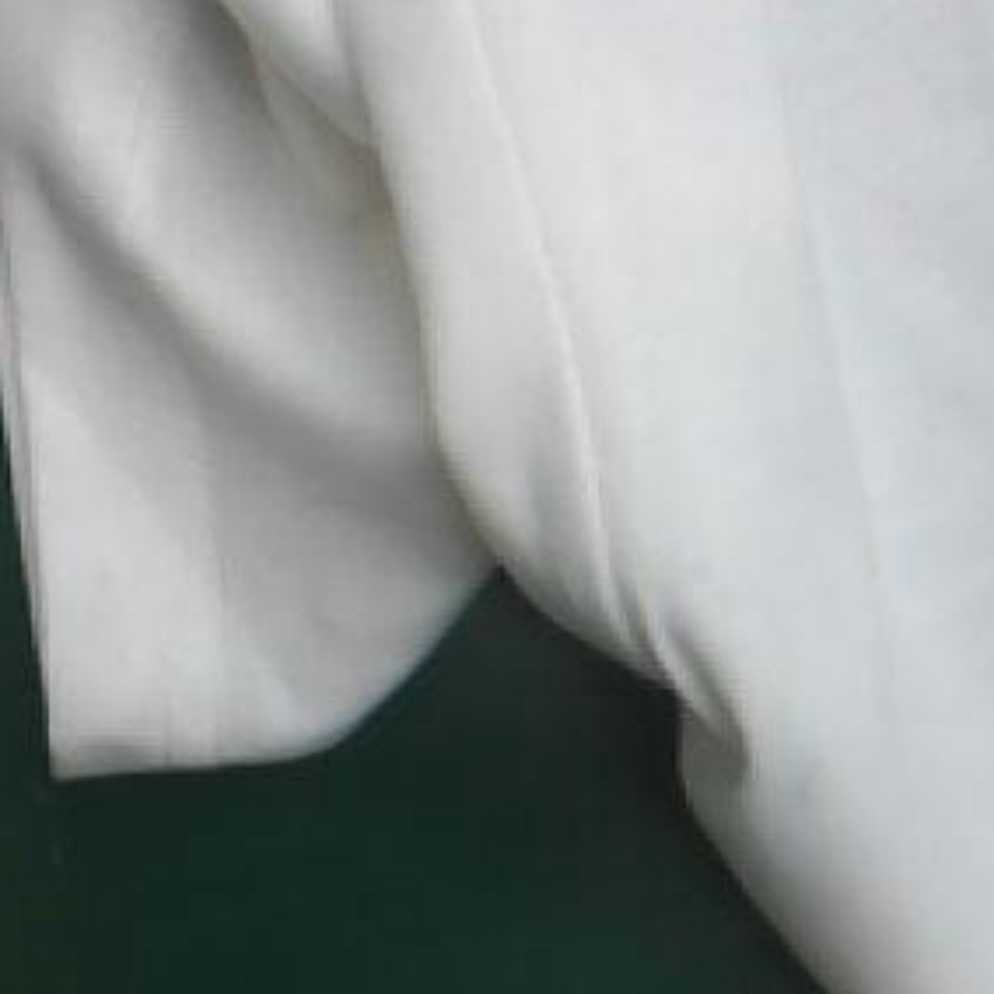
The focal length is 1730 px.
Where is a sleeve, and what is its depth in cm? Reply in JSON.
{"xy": [250, 544], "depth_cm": 20.6}
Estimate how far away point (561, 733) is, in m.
0.215
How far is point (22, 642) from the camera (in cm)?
20.8
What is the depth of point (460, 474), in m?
0.197
